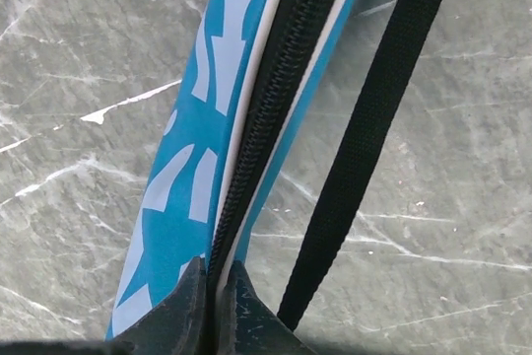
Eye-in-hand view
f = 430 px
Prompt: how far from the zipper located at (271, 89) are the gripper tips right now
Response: 71mm.

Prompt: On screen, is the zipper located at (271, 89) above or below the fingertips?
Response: Above.

